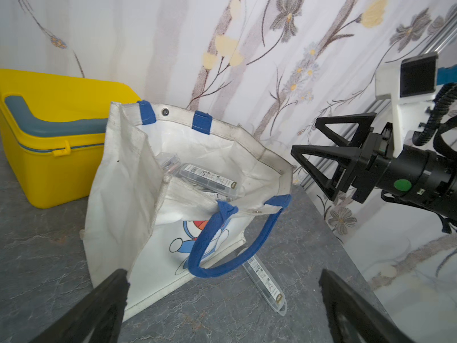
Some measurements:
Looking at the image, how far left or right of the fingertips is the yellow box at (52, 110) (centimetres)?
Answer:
Left: 23.8 centimetres
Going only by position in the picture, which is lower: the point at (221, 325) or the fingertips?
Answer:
The point at (221, 325)
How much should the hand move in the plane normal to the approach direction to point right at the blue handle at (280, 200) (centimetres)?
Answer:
Right: 9.1 centimetres, then down: 9.1 centimetres
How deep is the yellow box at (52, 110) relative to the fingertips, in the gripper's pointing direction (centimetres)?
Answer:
21.0 centimetres
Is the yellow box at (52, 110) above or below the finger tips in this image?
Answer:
Above
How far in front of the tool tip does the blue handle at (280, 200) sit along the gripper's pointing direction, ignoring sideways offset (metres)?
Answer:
0.188 metres
